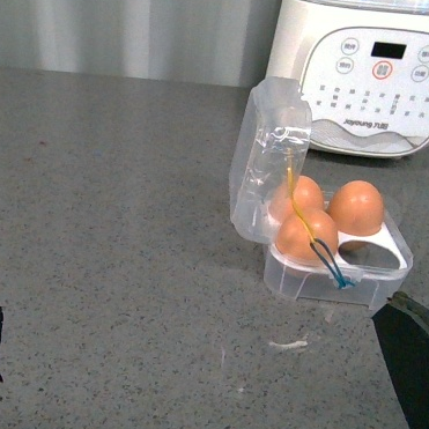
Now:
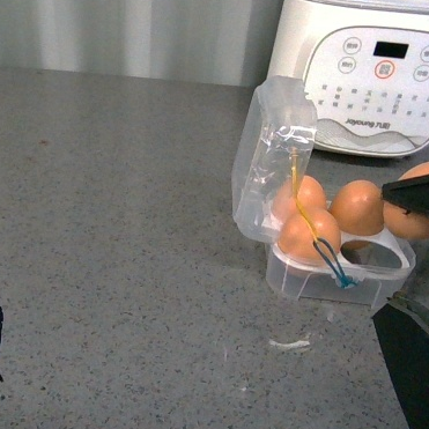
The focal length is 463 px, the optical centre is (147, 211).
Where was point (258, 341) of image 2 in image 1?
[256, 342]
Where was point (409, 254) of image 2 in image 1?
[407, 255]
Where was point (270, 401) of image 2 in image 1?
[267, 402]
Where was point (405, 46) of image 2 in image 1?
[402, 47]
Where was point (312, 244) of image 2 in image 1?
[309, 245]
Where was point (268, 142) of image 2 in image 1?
[264, 143]
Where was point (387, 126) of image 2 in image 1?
[385, 126]
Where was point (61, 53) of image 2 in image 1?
[60, 54]
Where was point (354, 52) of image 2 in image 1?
[352, 53]
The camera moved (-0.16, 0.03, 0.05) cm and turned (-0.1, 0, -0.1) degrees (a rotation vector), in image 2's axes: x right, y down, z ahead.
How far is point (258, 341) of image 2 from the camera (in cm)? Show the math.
In image 1: (256, 342)
Lens distortion: small
Corrected for the turn = (256, 342) rotated by (0.1, 0, 0.1) degrees = (256, 341)
Disparity in x = 256 - 258 = -2 px, too small to triangulate
Depth ≈ 29.9 cm
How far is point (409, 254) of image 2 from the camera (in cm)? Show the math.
In image 1: (407, 255)
Lens distortion: small
Corrected for the turn = (407, 255) rotated by (0.1, 0, 0.1) degrees = (407, 255)
Disparity in x = 407 - 409 = -2 px, too small to triangulate
Depth ≈ 33.2 cm
